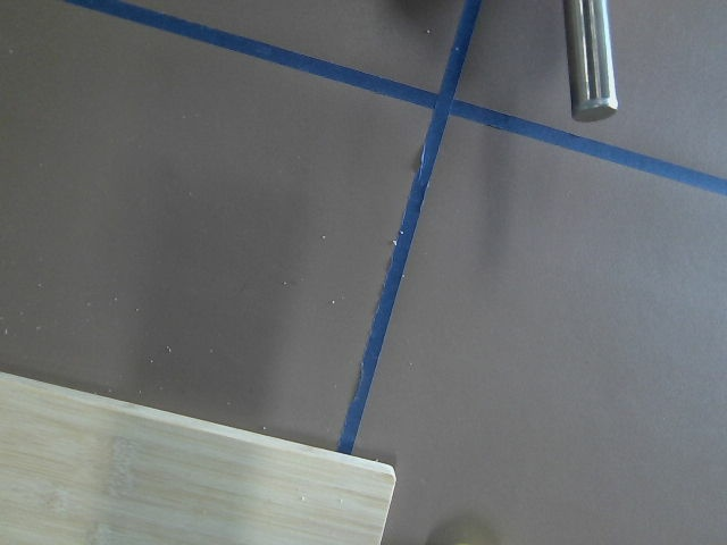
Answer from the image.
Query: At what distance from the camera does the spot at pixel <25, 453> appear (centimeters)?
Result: 32.8
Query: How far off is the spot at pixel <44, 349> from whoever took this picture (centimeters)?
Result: 34.0
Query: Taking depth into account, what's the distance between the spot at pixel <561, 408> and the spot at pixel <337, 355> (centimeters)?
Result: 15.4
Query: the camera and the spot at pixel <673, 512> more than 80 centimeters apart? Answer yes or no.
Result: No
